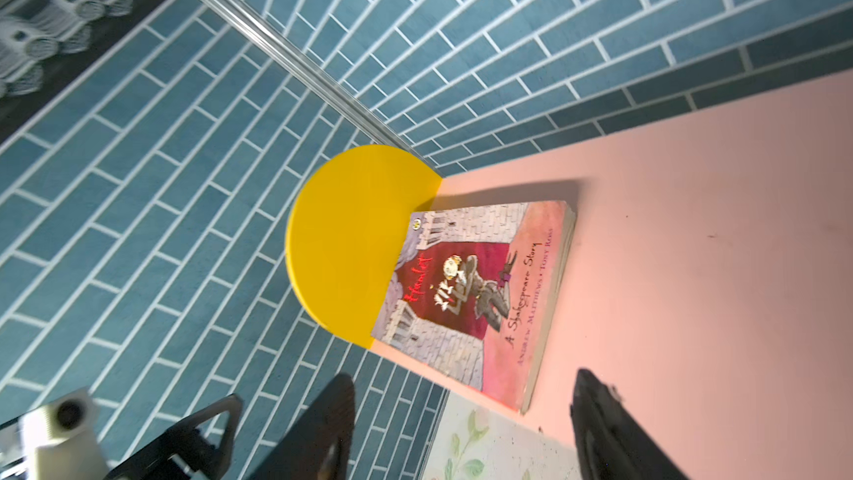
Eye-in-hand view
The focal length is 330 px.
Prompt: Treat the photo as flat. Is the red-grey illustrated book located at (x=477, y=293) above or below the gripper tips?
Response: above

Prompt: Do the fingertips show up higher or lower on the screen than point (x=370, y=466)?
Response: higher

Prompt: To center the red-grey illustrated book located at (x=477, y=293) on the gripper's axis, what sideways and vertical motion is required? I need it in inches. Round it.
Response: 1 to the right and 4 down

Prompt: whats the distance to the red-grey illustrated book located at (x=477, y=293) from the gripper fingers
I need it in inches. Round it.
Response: 7

